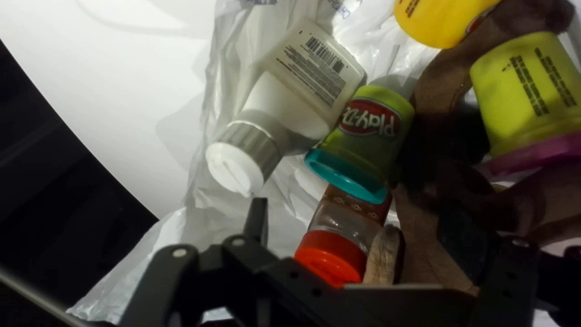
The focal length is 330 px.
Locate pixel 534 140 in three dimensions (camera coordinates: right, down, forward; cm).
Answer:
(10.2, -1.1, 14.1)

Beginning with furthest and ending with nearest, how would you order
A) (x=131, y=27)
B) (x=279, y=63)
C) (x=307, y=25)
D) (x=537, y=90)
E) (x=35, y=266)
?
(x=35, y=266)
(x=131, y=27)
(x=307, y=25)
(x=279, y=63)
(x=537, y=90)

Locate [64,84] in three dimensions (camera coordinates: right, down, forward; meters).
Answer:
(-0.278, -0.099, 0.407)

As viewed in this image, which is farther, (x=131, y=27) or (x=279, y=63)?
(x=131, y=27)

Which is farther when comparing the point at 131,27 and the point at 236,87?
the point at 131,27

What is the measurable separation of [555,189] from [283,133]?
0.116 metres

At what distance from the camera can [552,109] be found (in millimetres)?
139

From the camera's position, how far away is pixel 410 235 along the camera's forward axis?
0.585 feet

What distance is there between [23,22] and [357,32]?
364mm

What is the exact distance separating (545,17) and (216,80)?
147 millimetres

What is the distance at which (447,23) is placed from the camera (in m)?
0.137

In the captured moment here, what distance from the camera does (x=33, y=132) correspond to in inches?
40.76

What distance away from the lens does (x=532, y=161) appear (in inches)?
5.60

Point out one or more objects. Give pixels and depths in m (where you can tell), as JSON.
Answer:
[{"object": "red-capped bottle", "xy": [330, 256], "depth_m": 0.190}, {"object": "white-capped bottle", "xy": [295, 91], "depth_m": 0.173}, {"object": "white plastic bag", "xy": [225, 223]}, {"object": "reindeer toy", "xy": [417, 235], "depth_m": 0.174}]

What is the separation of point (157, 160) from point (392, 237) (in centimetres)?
35.6

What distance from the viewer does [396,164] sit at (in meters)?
0.189

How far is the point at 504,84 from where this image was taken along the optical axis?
0.499ft

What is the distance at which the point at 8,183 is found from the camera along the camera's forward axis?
0.934 m
